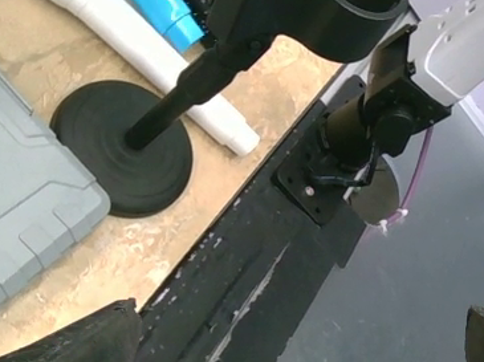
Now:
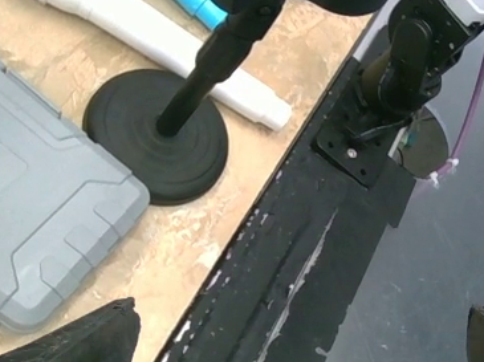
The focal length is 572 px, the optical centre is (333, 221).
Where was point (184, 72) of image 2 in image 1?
[165, 88]
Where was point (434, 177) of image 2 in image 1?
[383, 224]
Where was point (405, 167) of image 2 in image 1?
[355, 212]
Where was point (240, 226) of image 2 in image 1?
[193, 246]
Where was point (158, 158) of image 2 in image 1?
[122, 169]
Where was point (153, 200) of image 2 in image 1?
[112, 210]
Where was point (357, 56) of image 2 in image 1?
[324, 100]
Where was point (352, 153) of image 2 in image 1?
[309, 190]
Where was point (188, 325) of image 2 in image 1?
hidden
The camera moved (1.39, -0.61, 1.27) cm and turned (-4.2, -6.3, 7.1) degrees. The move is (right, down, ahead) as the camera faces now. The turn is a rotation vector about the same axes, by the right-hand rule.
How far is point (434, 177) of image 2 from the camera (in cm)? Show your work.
Match in image 1: (383, 224)
Lens distortion: small
Without the rotation = (383, 224) rotated by (4.2, 6.3, -7.1) degrees = (445, 172)
Shift in x = 445 − 434 = 11 px
Pixels from centre = 445 − 333 = 112 px
Depth = (focal length × move right − pixels from centre × move ahead) ÷ shift = (572 × 1.39 − 112 × 1.27) ÷ 11 = (795.08 − 142.24) ÷ 11 = 652.84 ÷ 11 = 59.3 cm
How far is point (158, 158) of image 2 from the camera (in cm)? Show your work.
Match in image 1: (122, 169)
Lens distortion: small
Without the rotation = (122, 169) rotated by (4.2, 6.3, -7.1) degrees = (182, 151)
Shift in x = 182 − 158 = 24 px
Pixels from centre = 182 − 333 = -151 px
Depth = (focal length × move right − pixels from centre × move ahead) ÷ shift = (572 × 1.39 − (-151) × 1.27) ÷ 24 = (795.08 − (-191.77)) ÷ 24 = 986.85 ÷ 24 = 41.1 cm
